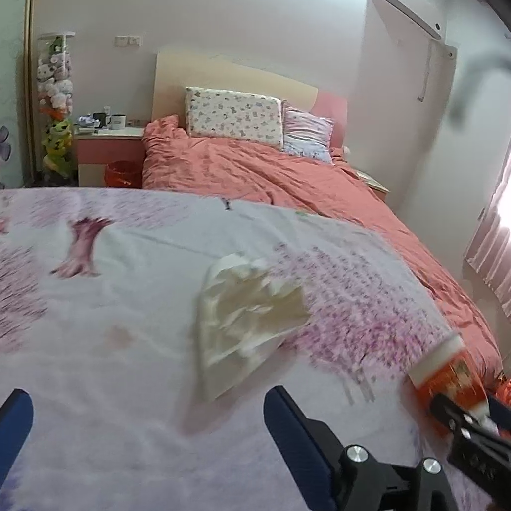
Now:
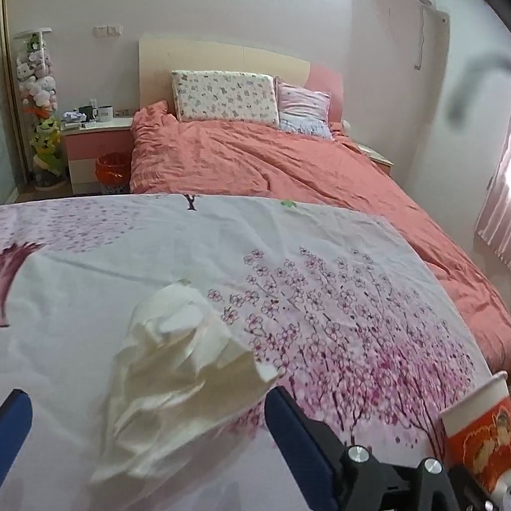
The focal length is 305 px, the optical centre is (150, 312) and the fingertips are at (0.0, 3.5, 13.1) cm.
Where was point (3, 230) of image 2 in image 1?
[72, 206]
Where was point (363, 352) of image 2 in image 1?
[362, 318]
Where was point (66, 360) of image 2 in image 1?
[155, 301]
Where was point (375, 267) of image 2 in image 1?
[369, 266]
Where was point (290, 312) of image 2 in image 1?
[309, 286]
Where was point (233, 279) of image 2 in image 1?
[267, 260]
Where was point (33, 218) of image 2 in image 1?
[98, 200]
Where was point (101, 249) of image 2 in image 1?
[165, 229]
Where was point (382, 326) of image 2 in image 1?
[375, 304]
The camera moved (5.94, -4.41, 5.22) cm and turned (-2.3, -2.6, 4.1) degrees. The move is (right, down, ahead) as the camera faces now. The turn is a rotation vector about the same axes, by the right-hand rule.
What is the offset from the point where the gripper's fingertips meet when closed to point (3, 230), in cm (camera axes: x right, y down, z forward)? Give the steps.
Match in image 1: (72, 206)
Lens distortion: too large to triangulate
Estimated depth ≈ 25.5 cm
Right of the camera ≈ -13.8 cm
Down from the camera ≈ -7.7 cm
From the fingertips = (right, down, depth) - fingertips = (-13.8, -7.7, 25.5) - (0.0, 3.5, 13.1) = (-13.8, -11.2, 12.4) cm
Would closing now pinch that exact spot? no
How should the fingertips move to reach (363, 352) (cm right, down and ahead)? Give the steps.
Match in image 1: (362, 318)
Lens distortion: too large to triangulate
Estimated depth ≈ 16.4 cm
Right of the camera ≈ 14.1 cm
Down from the camera ≈ 2.6 cm
From the fingertips = (right, down, depth) - fingertips = (14.1, 2.6, 16.4) - (0.0, 3.5, 13.1) = (14.1, -0.9, 3.3) cm
Would closing now pinch that exact spot? no
